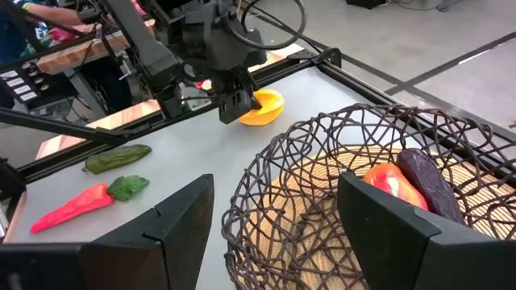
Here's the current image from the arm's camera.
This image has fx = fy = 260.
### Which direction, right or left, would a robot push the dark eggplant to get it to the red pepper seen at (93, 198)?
left

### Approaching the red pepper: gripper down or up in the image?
down

